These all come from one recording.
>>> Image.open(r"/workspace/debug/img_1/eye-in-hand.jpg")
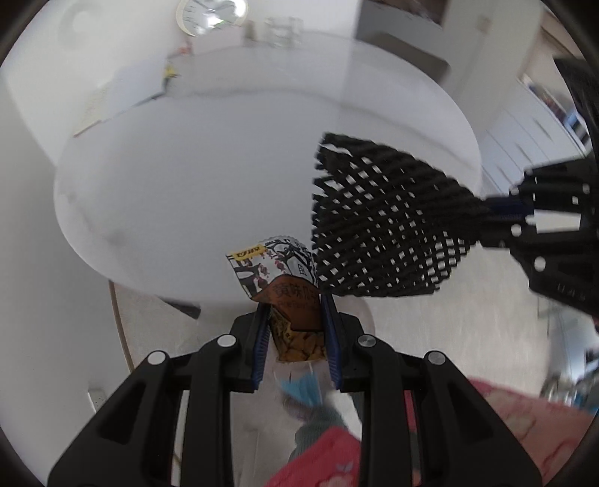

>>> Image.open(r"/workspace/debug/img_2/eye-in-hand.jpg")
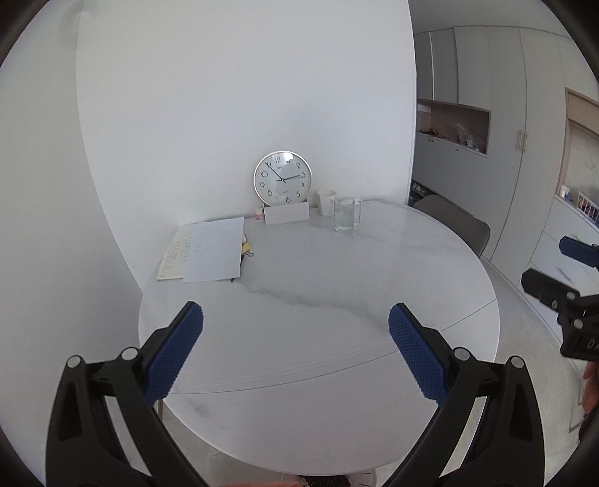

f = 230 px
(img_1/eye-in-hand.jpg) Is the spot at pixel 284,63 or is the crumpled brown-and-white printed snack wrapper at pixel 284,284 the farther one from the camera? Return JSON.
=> {"value": "spot at pixel 284,63"}
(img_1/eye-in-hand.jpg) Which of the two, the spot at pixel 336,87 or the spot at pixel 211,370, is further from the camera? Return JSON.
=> {"value": "spot at pixel 336,87"}
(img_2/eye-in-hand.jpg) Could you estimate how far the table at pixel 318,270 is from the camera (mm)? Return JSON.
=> {"value_mm": 735}
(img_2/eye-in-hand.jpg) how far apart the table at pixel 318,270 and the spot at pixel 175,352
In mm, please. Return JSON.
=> {"value_mm": 668}
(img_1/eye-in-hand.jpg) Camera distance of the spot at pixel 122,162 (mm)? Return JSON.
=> {"value_mm": 319}
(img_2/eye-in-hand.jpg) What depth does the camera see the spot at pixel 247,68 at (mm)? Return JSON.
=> {"value_mm": 726}
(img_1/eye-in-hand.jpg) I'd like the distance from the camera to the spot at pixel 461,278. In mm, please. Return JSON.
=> {"value_mm": 1051}
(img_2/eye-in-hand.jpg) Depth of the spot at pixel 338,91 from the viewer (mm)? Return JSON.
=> {"value_mm": 851}
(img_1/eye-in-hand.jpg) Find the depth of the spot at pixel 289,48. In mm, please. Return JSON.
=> {"value_mm": 578}
